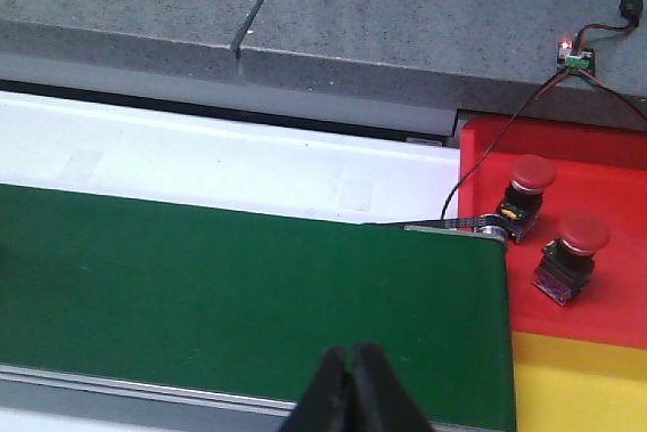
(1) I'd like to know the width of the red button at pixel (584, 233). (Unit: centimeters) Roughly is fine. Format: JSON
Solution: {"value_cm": 4}
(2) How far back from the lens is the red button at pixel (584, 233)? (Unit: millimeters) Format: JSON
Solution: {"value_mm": 422}
